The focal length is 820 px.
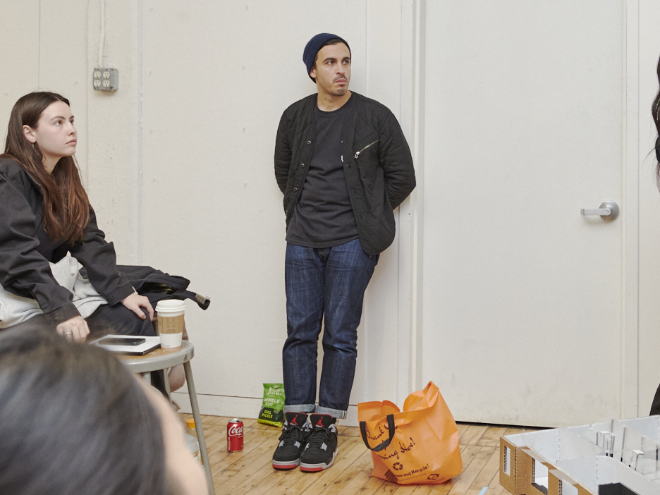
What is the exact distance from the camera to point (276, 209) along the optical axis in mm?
3836

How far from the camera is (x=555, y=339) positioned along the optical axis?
3.60 metres

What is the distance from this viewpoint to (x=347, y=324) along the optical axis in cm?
351

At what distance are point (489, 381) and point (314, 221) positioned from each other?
3.56ft

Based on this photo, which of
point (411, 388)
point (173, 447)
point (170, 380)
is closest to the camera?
point (173, 447)

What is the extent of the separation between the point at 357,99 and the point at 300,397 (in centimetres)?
128

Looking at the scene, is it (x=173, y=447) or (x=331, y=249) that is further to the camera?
(x=331, y=249)

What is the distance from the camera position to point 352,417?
3774mm

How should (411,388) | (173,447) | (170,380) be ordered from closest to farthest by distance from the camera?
(173,447), (170,380), (411,388)

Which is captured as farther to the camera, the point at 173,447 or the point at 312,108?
the point at 312,108

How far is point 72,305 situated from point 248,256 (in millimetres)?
1388

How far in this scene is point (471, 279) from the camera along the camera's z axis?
370 cm

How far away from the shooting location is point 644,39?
3.28 meters

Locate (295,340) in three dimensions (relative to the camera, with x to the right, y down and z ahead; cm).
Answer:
(-14, 39, 352)

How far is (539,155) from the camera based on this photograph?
11.7 feet

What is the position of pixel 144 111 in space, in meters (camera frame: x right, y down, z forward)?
(-0.89, -0.66, 4.00)

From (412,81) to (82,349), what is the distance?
3210 mm

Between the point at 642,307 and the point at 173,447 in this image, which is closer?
the point at 173,447

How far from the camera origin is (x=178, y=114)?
12.9 feet

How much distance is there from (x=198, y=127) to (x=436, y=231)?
1224 mm

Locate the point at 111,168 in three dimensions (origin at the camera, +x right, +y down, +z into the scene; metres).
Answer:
(-1.04, -0.38, 4.02)

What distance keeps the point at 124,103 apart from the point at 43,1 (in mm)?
675

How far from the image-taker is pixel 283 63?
377 cm
